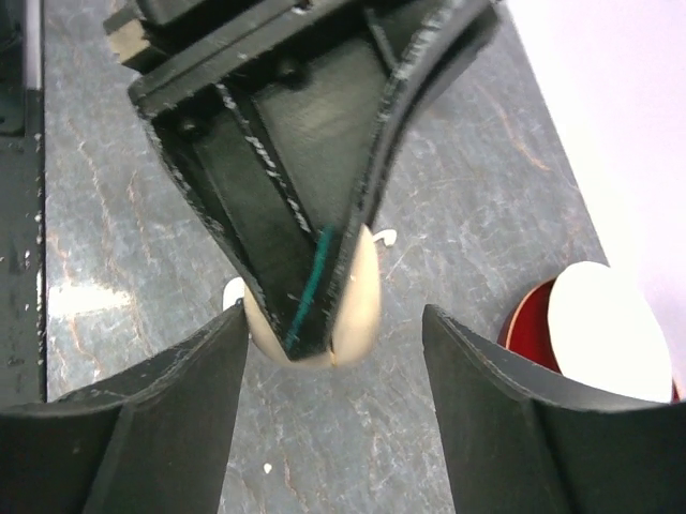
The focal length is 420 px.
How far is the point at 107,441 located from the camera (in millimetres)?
60

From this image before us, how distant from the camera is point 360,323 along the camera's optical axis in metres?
0.131

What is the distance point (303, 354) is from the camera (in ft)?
0.419

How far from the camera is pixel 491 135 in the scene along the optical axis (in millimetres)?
610

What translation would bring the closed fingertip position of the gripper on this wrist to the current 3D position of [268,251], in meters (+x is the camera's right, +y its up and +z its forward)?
(-0.019, 0.023, -0.026)

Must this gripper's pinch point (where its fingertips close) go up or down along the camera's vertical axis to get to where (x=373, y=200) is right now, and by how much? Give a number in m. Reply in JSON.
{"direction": "up", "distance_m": 0.037}

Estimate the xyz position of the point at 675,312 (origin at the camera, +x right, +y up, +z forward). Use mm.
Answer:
(469, -76, 580)

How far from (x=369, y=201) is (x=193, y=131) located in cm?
5.1

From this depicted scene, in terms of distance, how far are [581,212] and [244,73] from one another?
0.666 metres

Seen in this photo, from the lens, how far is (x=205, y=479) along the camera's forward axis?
0.101 m

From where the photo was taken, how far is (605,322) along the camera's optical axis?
0.536 m

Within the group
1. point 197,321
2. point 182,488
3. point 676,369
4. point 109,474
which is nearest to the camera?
point 109,474

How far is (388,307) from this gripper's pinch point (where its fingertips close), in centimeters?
29.7

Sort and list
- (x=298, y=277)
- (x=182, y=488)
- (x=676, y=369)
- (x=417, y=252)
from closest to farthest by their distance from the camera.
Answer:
(x=182, y=488) < (x=298, y=277) < (x=417, y=252) < (x=676, y=369)

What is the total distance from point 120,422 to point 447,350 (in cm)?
8.3

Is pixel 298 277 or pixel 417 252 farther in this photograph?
pixel 417 252

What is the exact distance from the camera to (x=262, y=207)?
12.0cm

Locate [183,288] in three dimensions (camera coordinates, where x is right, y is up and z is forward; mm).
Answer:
(-136, -27, 362)

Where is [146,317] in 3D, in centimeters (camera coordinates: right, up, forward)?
(-16.0, -4.9, 34.2)

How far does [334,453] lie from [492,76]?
1.977 feet

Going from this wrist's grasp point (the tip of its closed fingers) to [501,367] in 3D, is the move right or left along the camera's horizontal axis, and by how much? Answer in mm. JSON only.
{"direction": "right", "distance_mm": 36}

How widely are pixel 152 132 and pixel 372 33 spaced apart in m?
0.060

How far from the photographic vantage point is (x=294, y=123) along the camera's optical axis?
113mm

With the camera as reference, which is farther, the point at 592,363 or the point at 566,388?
the point at 592,363

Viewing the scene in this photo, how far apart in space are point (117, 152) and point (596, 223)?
2.177ft

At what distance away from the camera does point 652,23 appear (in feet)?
1.923

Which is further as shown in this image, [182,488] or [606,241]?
[606,241]
